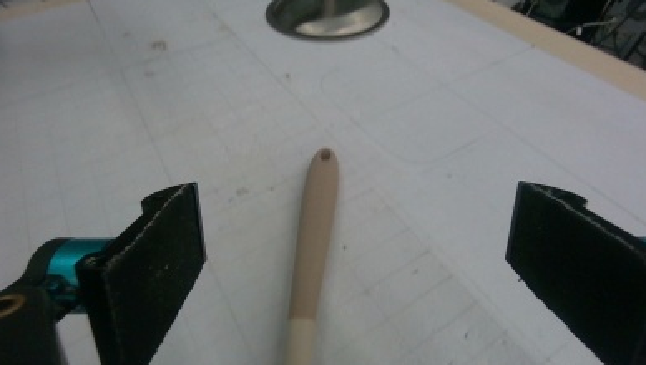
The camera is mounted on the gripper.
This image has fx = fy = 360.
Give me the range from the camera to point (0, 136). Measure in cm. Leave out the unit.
29.7
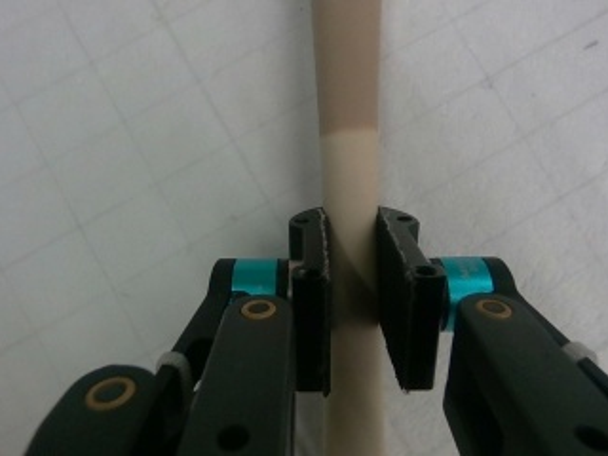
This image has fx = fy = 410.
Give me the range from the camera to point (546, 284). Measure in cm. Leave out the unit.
11.2
